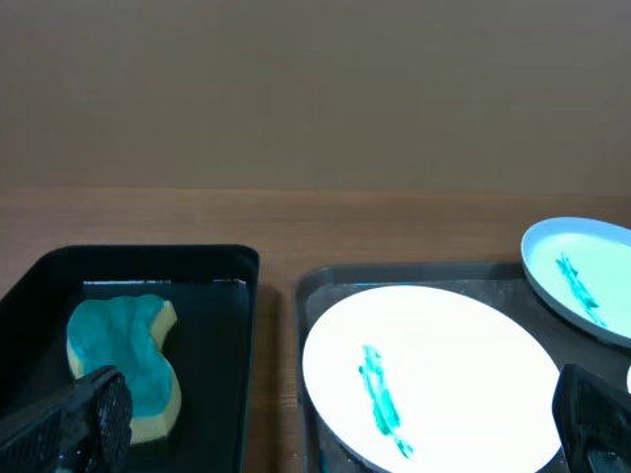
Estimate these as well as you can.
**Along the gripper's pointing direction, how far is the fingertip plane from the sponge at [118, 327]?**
The sponge at [118, 327]: 170 millimeters.

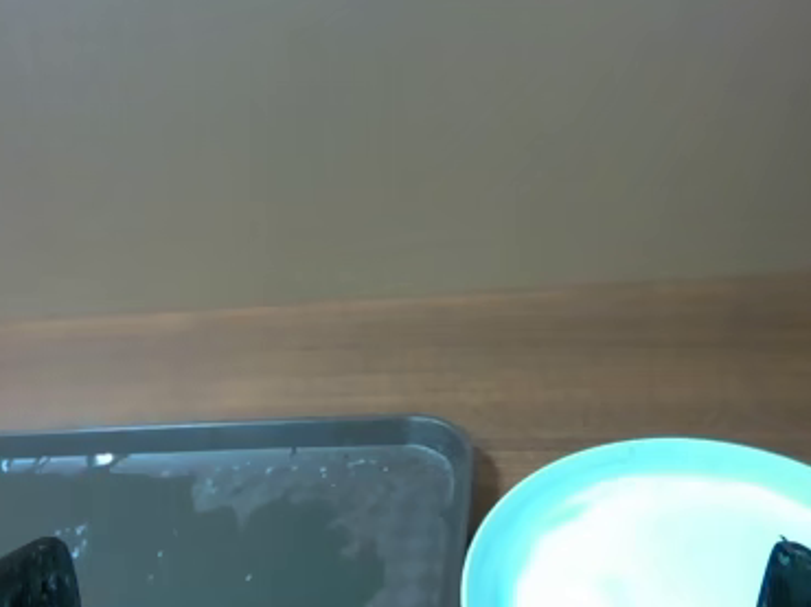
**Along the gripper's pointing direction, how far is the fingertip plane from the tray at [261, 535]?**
The tray at [261, 535]: 224 millimeters.

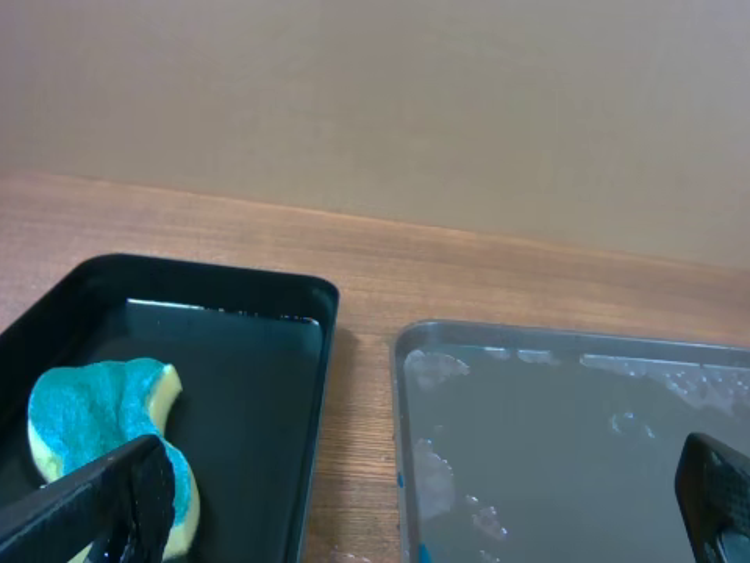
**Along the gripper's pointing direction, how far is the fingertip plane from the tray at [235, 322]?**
The tray at [235, 322]: 268 millimeters.

